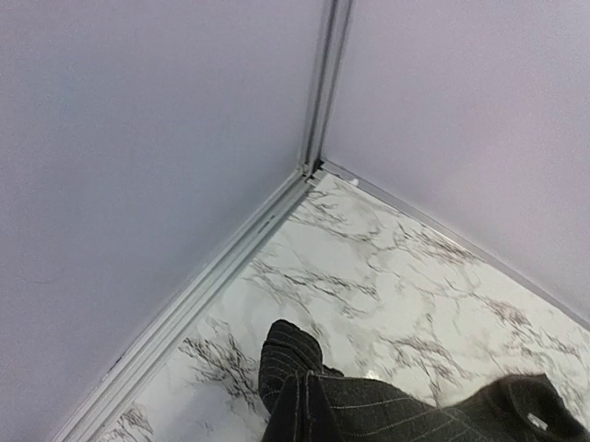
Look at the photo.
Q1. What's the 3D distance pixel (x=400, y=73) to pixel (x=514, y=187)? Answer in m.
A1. Roughly 0.235 metres

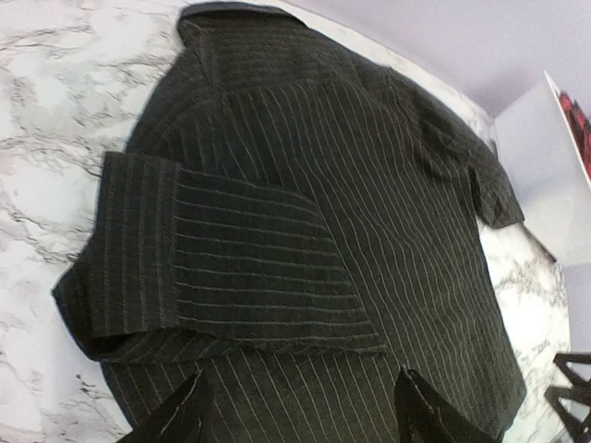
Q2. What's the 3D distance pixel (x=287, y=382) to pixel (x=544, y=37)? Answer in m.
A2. Roughly 0.675 metres

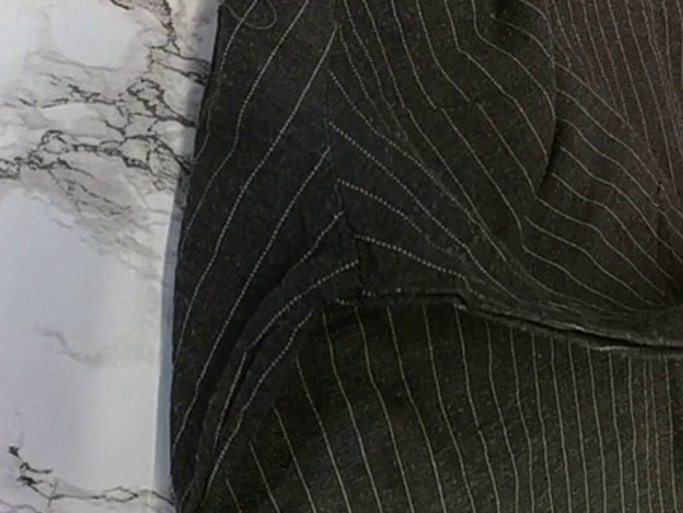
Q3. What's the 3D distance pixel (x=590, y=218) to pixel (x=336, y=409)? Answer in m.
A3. Roughly 0.133 metres

